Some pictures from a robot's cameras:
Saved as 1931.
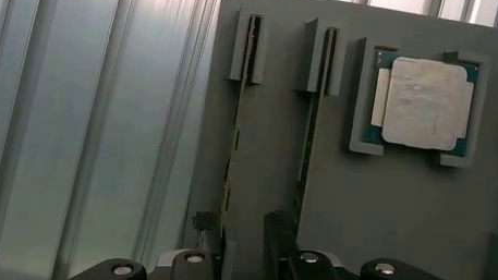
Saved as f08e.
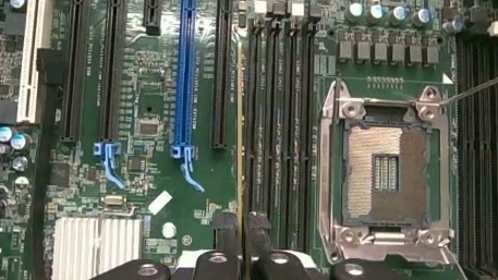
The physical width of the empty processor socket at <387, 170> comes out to 47 mm.
